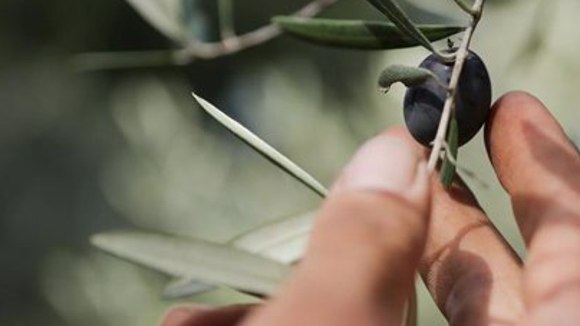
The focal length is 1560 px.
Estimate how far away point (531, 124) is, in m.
0.330
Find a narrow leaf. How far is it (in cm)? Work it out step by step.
Pixel: (195, 260)
Endpoints: (91, 239), (284, 279)
Span in pixels = √((284 - 91)² + (279 - 239)²) = 197 px
Physical span ≈ 3.7 cm
Depth = focal length · physical span / span in pixels = 1560 · 3.7 / 197 = 29.3 cm
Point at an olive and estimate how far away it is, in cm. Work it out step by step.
Pixel: (437, 94)
Endpoints: (408, 127), (488, 72)
Span in pixels = √((488 - 408)² + (127 - 72)²) = 97 px
Physical span ≈ 2.2 cm
Depth = focal length · physical span / span in pixels = 1560 · 2.2 / 97 = 35.4 cm
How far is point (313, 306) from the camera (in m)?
0.252
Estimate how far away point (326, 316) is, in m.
0.251
